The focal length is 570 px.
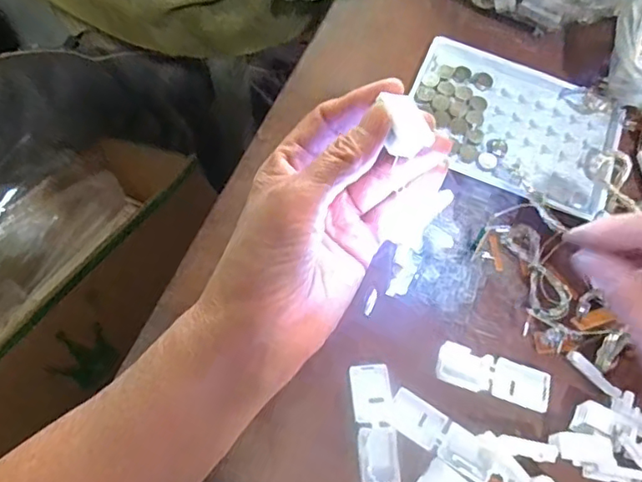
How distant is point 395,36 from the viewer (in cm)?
39.9

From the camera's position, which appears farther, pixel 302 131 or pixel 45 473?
pixel 302 131

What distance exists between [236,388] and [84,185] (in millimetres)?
671

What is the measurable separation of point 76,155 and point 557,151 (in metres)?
0.672

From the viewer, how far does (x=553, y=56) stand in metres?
0.394

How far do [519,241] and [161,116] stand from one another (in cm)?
63.6

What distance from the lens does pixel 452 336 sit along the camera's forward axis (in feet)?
1.032

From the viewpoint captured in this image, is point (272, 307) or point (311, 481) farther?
point (311, 481)

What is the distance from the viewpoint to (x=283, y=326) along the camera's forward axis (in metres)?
0.244

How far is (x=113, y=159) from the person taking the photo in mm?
829

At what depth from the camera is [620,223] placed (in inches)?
9.58

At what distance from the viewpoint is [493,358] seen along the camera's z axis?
0.991ft

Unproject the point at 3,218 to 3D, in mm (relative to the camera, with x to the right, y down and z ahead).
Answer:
(-440, -31, 774)

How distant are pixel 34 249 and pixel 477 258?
69.3cm

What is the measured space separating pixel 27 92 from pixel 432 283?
0.679 metres

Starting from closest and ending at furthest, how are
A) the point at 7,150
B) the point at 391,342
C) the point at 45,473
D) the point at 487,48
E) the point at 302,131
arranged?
the point at 45,473, the point at 302,131, the point at 391,342, the point at 487,48, the point at 7,150

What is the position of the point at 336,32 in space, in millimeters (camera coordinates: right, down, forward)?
(11, -148, 398)

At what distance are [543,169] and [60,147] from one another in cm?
67.5

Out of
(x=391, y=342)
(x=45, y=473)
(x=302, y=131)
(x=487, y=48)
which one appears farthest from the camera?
(x=487, y=48)

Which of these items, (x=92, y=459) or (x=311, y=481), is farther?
(x=311, y=481)

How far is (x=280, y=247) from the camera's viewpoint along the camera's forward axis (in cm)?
23.8

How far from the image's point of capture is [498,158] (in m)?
0.355

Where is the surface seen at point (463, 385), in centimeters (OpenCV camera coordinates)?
(7.3, 7.3, 29.9)
